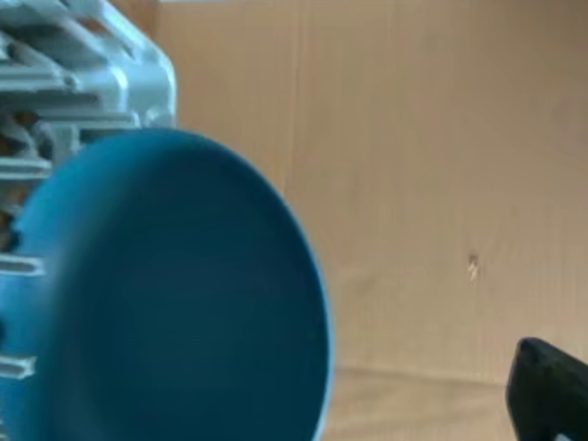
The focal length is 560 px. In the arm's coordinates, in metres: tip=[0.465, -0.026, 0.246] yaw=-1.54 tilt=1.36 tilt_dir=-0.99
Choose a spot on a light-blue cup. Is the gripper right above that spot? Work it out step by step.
Light-blue cup: pixel (170, 320)
Spot straight below the gripper: left of the picture
Offset right in the picture ~ 0.211 m
Offset up in the picture ~ -0.020 m
Picture right, in the arm's axes = (cos(yaw), sin(yaw)) = (cos(-1.54), sin(-1.54)) = (0.031, -1.000)
Picture up, in the arm's axes = (-sin(yaw), cos(yaw)) = (1.000, 0.031)
Move = offset right * picture right + offset up * picture up = 0.211 * (0.031, -1.000) + (-0.020) * (1.000, 0.031) = (-0.013, -0.212) m
New position = tip + move = (0.465, -0.026) + (-0.013, -0.212) = (0.452, -0.238) m
Length of the move = sqrt((-0.013)**2 + (-0.212)**2) = 0.212 m
Lined up (within 0.02 m)? 0.212 >= 0.02, so no
